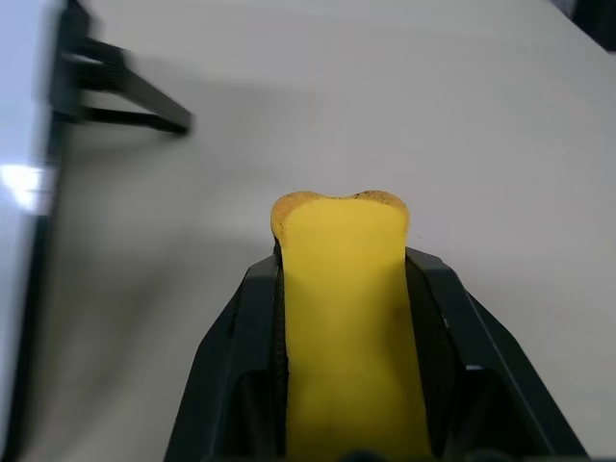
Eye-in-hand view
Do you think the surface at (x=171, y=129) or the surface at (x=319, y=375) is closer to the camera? The surface at (x=319, y=375)
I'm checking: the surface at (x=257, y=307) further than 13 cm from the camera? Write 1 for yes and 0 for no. 0
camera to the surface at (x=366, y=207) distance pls Roughly 9.4 cm
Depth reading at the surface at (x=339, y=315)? Roughly 8.1 cm
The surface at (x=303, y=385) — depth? Roughly 7.5 cm
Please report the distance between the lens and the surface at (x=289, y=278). Roughly 8.5 cm
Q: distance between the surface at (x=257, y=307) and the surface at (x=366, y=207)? Roughly 3.9 cm
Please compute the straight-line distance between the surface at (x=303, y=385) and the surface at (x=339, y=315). Roughly 1.6 cm
